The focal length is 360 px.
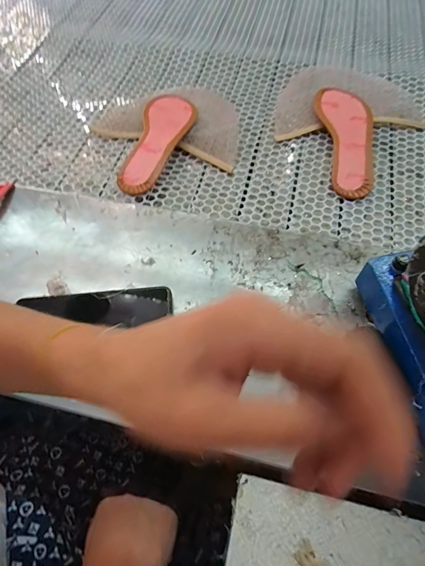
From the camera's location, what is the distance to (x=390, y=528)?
0.290m

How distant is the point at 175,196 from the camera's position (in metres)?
0.488

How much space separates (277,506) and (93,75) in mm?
717

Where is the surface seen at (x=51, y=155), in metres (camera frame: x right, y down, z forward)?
(-0.240, -0.191, 0.546)

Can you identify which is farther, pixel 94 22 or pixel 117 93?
pixel 94 22

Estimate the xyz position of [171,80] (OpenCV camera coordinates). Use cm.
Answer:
(-7.3, -35.9, 64.7)

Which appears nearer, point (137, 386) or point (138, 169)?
point (137, 386)

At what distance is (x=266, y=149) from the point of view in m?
0.547

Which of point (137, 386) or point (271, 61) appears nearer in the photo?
point (137, 386)

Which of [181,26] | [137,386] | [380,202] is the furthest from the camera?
[181,26]

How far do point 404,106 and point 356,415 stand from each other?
2.044ft

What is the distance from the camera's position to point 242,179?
51.4 cm

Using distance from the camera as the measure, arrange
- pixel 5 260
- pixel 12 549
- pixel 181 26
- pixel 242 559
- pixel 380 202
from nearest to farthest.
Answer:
pixel 242 559 < pixel 12 549 < pixel 5 260 < pixel 380 202 < pixel 181 26

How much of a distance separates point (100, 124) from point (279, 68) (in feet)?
1.073

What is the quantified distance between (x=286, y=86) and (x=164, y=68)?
8.75 inches

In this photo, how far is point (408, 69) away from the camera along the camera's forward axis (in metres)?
0.635

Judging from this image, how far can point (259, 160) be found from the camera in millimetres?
537

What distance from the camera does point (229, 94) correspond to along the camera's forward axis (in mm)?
622

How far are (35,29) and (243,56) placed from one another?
43.7 centimetres

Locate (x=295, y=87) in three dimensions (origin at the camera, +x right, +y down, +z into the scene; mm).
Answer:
(141, -332, 620)

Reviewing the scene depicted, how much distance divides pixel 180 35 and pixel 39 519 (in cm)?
80.9

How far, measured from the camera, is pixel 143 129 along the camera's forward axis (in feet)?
1.770

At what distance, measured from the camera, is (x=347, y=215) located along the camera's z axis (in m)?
0.477
